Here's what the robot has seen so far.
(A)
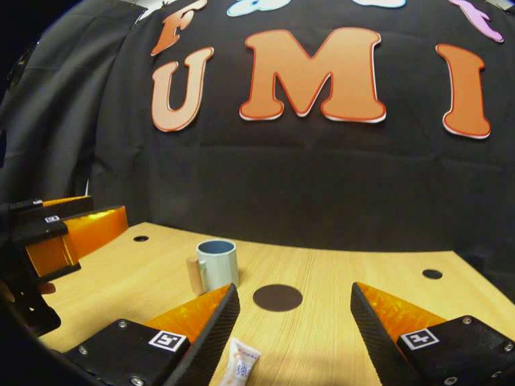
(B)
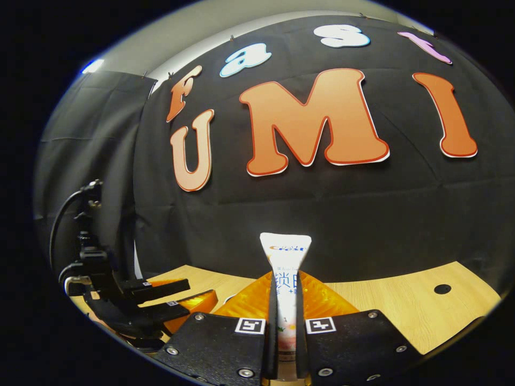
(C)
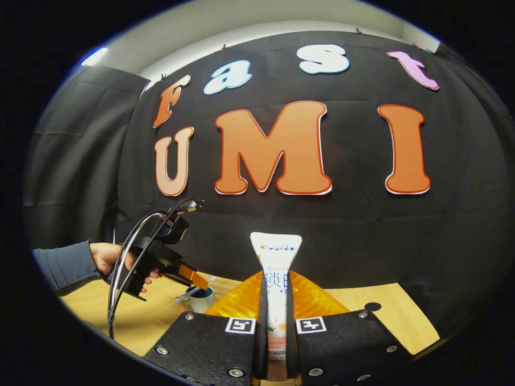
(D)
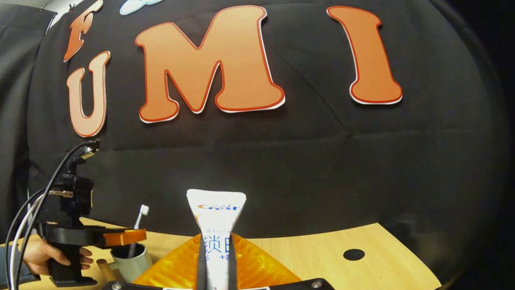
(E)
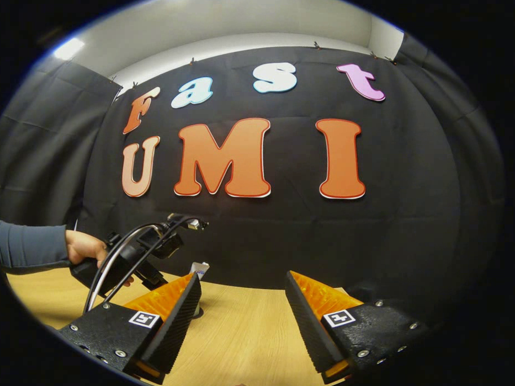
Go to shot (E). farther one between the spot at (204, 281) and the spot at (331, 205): the spot at (204, 281)
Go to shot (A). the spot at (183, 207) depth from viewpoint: 680 millimeters
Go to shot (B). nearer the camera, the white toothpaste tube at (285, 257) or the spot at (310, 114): the white toothpaste tube at (285, 257)
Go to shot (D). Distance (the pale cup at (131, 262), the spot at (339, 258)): 422 millimeters
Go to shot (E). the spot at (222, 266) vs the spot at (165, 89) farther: the spot at (165, 89)
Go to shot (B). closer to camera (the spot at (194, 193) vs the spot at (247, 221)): the spot at (247, 221)
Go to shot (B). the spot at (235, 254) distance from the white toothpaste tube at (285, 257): 433 millimeters
